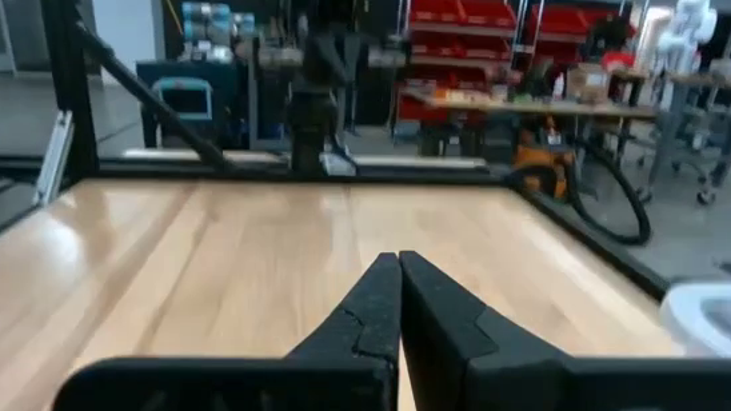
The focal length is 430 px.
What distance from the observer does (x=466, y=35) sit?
423.8 cm

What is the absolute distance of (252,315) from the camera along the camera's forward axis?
384 mm

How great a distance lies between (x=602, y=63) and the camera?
376.2cm

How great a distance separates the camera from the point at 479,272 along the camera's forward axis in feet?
1.60

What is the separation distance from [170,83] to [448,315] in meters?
2.77

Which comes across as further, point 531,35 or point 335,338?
point 531,35

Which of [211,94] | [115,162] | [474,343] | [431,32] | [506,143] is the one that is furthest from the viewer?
[431,32]

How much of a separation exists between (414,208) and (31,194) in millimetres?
572

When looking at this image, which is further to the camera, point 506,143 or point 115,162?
point 506,143

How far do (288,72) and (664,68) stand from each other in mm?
3552

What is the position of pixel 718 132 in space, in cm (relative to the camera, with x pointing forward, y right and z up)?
(348.8, 282.5, 58.4)

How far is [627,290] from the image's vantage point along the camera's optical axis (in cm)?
47.7

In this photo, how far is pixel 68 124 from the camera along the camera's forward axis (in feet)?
2.06

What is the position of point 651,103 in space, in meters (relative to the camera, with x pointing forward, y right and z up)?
(3.344, 2.206, 0.788)

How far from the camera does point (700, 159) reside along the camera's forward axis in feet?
11.34

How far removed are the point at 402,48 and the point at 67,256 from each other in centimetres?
43.7

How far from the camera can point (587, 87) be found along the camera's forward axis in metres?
3.41

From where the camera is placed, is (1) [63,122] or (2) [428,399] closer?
(2) [428,399]

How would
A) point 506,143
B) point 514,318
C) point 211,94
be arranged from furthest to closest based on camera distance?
point 506,143, point 211,94, point 514,318

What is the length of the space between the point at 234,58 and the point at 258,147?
572 millimetres

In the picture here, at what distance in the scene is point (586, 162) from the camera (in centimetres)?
351.0

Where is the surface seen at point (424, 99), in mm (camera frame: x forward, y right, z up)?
(3119, 428, 769)

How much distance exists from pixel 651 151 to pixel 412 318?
177.78 inches
